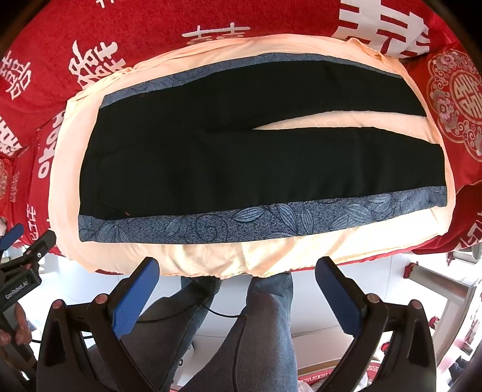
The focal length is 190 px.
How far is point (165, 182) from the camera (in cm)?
28.8
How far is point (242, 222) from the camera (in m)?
0.273
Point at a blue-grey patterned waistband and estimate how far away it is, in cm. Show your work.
Location: (295, 218)
Edge pixels: (262, 205), (265, 239)
Span in the image = √((265 - 262)² + (239 - 205)²) = 34 px
Actual span ≈ 5.0 cm
Depth = focal length × actual span / span in the image = 190 × 5.0 / 34 = 27.9 cm
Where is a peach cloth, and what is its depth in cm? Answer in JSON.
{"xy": [265, 257], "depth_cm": 29.5}
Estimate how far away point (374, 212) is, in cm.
24.2
